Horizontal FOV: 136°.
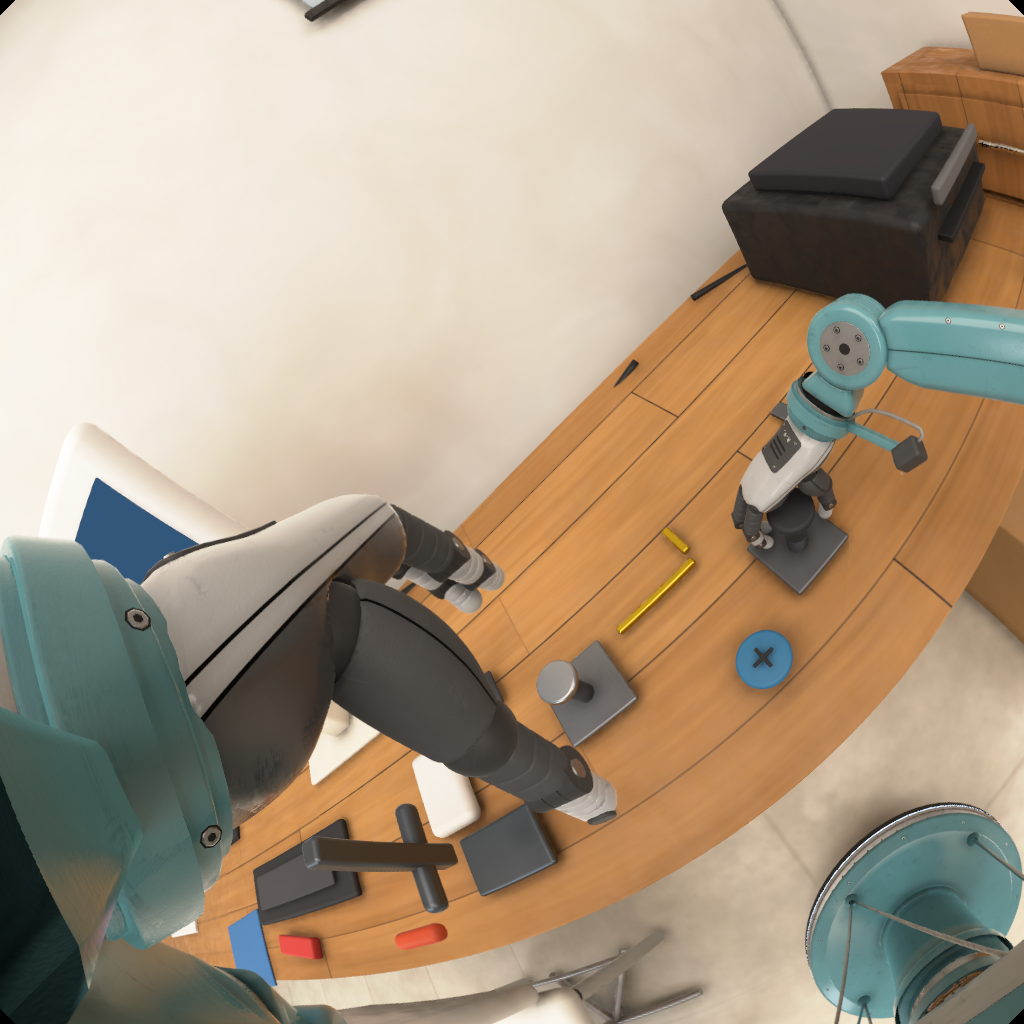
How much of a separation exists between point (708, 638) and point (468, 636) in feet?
1.26

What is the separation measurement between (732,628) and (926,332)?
35.4cm

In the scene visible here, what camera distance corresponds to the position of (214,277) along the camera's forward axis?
0.59 metres

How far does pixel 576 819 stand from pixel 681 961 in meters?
0.90

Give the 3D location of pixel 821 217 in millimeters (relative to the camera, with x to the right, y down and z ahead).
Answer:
(445, -423, 400)

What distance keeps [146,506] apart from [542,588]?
55.8 centimetres

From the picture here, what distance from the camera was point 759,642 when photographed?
1.189 feet

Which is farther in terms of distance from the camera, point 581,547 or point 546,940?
point 546,940

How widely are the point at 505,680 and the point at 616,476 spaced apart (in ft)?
1.15

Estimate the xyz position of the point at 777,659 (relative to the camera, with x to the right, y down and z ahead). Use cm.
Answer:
(25.5, 14.1, 34.1)

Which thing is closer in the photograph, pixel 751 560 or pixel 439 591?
pixel 439 591

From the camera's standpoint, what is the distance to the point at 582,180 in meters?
0.74

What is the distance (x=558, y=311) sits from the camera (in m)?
0.90

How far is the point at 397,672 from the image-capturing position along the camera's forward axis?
7.8 cm

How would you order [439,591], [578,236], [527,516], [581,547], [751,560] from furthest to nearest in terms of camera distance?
[578,236] → [527,516] → [581,547] → [751,560] → [439,591]

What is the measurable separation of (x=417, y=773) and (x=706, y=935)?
3.039 feet

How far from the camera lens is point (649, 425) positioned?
663mm

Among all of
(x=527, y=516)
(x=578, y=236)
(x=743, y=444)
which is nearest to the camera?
(x=743, y=444)

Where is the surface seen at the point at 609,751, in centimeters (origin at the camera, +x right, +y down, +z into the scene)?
(11.2, 27.6, 43.4)

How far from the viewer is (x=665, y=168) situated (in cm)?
77.1

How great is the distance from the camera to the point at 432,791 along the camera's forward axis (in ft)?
1.69

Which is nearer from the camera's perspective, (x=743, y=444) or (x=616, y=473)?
(x=743, y=444)

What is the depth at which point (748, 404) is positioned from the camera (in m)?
0.55
